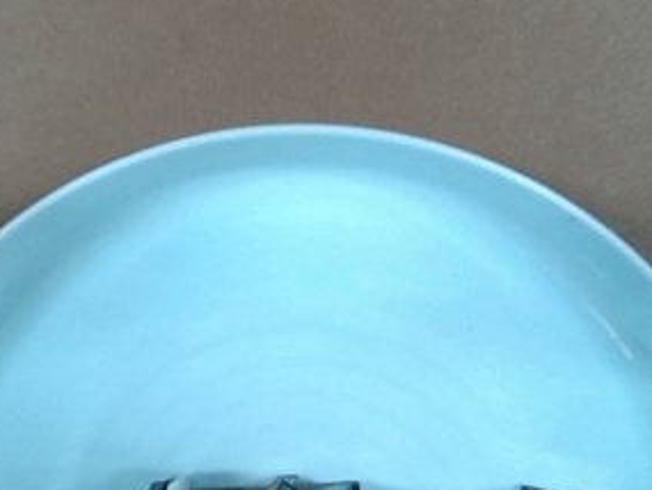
<question>Please tell me the depth of the surface at 90,127 as seen from the camera. (Unit: cm) Return JSON.</question>
<answer>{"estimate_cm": 18.2}</answer>
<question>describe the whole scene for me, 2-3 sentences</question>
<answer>A light blue round plate with a raised rim fills most of the frame, set against a plain brown surface. Its visible area is mostly bare, with a small glare streak near the right side. Some dark-edged things poke in at the bottom of the image, too cut off to identify.</answer>
<question>Let me know the depth of the blue plate at 282,259. (Unit: cm) Return JSON.</question>
<answer>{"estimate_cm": 18.2}</answer>
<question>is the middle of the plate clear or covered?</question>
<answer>Clear</answer>
<question>Camera distance of the surface at 291,333 (cm)? Return JSON.</question>
<answer>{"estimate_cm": 18.5}</answer>
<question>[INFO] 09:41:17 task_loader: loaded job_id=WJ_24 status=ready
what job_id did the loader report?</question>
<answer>WJ_24</answer>
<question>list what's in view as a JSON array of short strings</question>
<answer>["light blue plate", "brown surface", "dark-edged objects at the bottom edge"]</answer>
